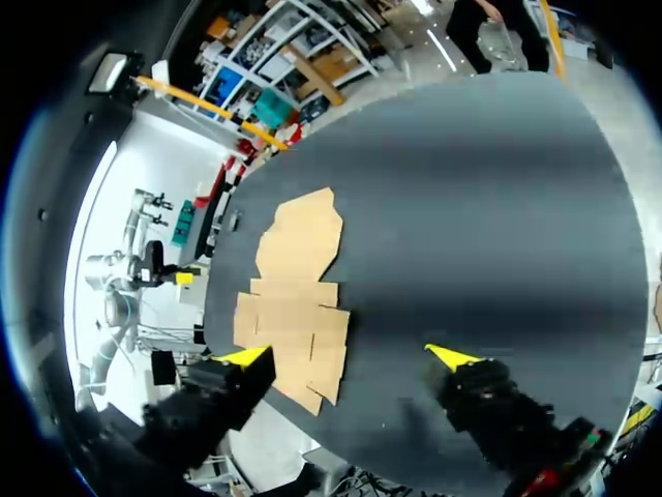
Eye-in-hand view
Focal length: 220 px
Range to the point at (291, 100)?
2.17 m
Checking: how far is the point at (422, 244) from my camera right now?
0.26 m
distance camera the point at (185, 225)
1.73 m
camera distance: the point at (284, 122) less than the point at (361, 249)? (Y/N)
N
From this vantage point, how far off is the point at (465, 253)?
0.22 m
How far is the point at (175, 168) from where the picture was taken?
2.26 m
